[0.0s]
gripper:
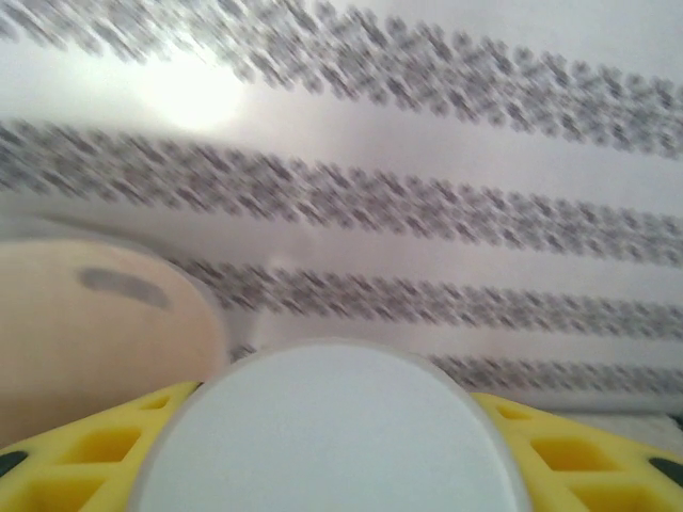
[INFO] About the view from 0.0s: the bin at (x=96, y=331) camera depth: 40.4 cm.
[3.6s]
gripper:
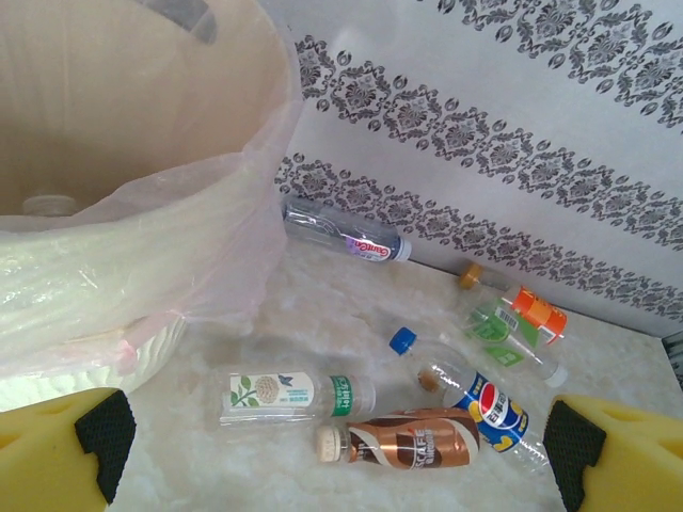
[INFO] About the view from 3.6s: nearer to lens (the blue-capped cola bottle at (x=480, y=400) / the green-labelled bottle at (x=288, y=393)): The green-labelled bottle.
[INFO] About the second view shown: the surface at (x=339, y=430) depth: 40.9 cm.
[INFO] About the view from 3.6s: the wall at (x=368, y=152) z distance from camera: 48.1 cm.
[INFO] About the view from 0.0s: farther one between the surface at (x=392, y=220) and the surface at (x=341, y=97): The surface at (x=392, y=220).
